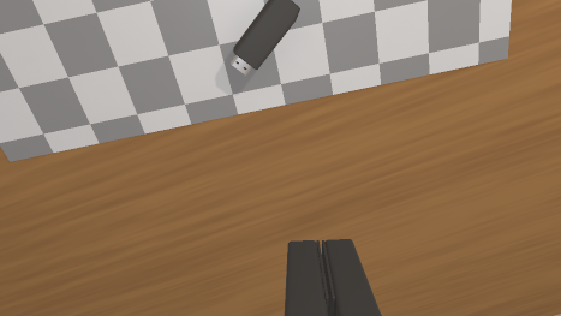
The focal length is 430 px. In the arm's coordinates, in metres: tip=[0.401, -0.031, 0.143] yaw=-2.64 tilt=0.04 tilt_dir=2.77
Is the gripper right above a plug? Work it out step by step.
Plug: pixel (264, 33)
Going straight down, the gripper lands at: (288, 94)
Error right in the picture ≈ -0.013 m
Error up in the picture ≈ 0.040 m
Picture right, in the arm's axes = (cos(yaw), sin(yaw)) = (cos(-2.64), sin(-2.64)) = (-0.877, -0.481)
Picture up, in the arm's axes = (-sin(yaw), cos(yaw)) = (0.481, -0.877)
Move = error right × picture right + error up × picture up = -0.013 × (-0.877, -0.481) + 0.040 × (0.481, -0.877) = (0.031, -0.029) m
New position = tip + move = (0.401, -0.031) + (0.031, -0.029) = (0.432, -0.060) m
Length of the move = √(0.031² + (-0.029)²) = 0.042 m
Lined up (within 0.02 m)? 0.042 ≥ 0.02, so no
